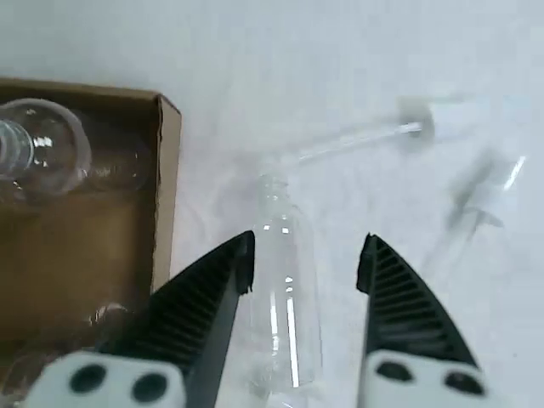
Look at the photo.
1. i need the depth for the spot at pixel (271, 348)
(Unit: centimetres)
~25.2 centimetres.
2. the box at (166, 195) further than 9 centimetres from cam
Yes.
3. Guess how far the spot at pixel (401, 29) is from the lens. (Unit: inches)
~10.8 inches.
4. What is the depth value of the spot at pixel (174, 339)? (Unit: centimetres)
~8.9 centimetres.
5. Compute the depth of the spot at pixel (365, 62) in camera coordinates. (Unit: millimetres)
~270 millimetres.
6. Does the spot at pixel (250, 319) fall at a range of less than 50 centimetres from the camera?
Yes.
